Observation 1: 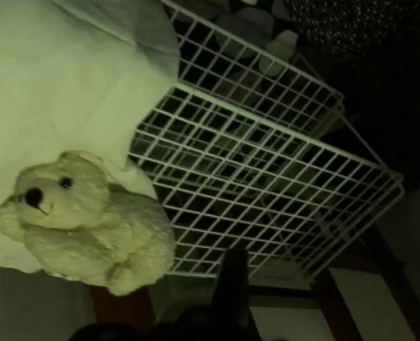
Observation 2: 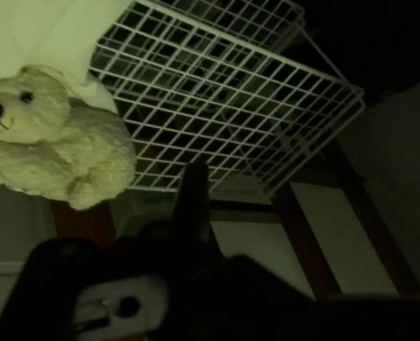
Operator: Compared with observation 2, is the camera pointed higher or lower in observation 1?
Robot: Higher
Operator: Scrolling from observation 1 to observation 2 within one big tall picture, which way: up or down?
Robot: Down
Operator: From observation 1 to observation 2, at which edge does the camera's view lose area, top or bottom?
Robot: Top
